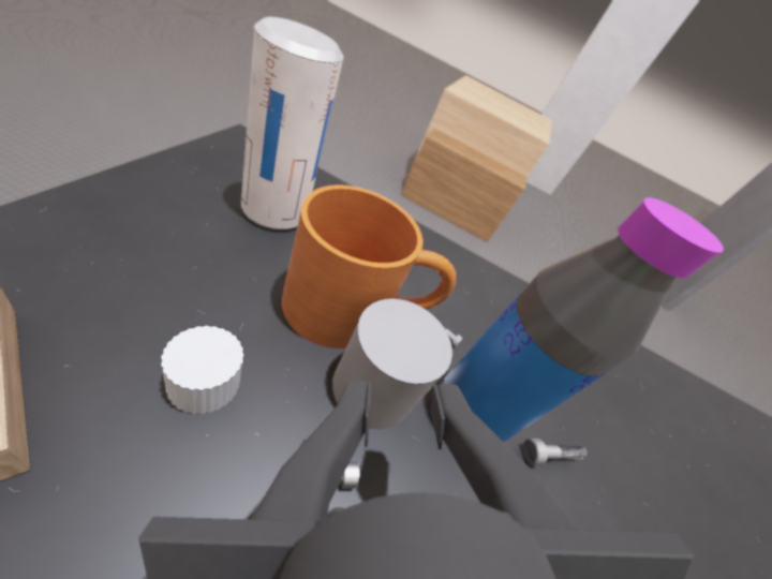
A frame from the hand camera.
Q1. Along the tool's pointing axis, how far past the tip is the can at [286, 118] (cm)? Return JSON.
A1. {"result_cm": 11.8}

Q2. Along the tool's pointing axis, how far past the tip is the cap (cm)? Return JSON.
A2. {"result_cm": 2.2}

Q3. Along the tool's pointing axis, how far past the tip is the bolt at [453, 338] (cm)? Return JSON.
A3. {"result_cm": 11.7}

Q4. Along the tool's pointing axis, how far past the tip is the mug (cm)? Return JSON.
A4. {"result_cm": 5.5}

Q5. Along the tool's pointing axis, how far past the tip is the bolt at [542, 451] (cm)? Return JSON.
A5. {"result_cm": 4.9}

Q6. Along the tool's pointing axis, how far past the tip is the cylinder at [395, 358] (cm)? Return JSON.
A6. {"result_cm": 2.9}

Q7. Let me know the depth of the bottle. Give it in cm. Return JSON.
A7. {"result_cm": 14.4}

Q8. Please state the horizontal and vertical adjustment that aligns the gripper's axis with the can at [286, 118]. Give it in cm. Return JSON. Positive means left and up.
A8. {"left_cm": 6.9, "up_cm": 12.3}

